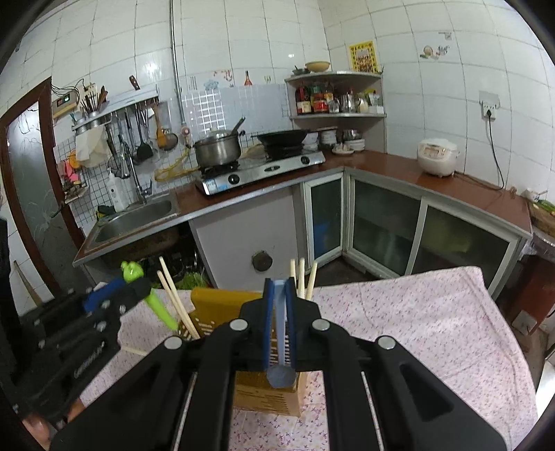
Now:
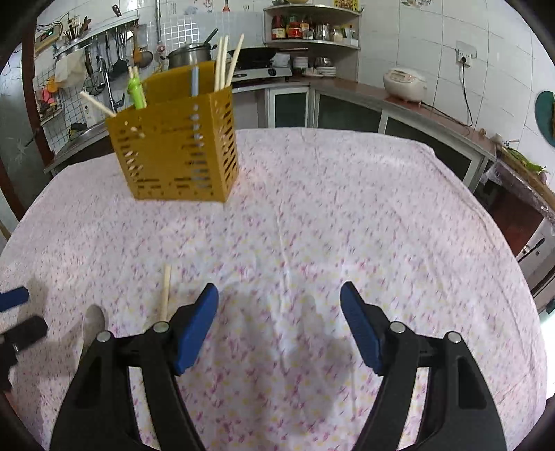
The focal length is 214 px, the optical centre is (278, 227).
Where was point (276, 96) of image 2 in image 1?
[312, 188]
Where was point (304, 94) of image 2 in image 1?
[338, 181]
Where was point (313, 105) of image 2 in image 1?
[349, 192]
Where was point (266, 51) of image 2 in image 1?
[296, 134]
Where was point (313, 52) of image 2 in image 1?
[341, 125]
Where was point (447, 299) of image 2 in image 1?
out of view
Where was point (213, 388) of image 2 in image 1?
out of view
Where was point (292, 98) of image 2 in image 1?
[328, 187]
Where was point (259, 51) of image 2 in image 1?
[289, 135]
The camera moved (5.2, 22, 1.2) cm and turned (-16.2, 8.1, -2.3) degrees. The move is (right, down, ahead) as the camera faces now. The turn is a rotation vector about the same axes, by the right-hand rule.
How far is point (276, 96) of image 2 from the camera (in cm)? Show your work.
In image 1: (312, 188)
Lens distortion: too large to triangulate
Estimated depth ≈ 104.5 cm
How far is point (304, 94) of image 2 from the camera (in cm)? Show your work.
In image 1: (338, 181)
Lens distortion: too large to triangulate
Estimated depth ≈ 113.3 cm
